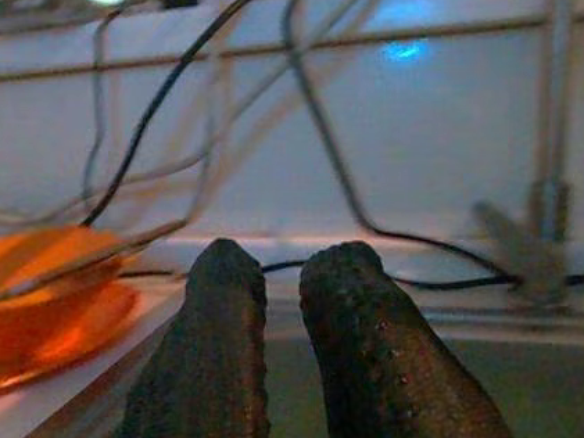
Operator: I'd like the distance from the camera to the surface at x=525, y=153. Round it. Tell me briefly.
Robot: Maybe 42 centimetres.
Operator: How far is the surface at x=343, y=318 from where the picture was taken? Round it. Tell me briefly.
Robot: It's roughly 8 centimetres from the lens.
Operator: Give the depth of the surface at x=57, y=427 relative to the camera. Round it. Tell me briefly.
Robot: I'd estimate 26 centimetres.
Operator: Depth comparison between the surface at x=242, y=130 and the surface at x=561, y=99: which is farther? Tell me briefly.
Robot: That's the surface at x=242, y=130.
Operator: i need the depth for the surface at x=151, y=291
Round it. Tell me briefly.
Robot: Around 45 centimetres.
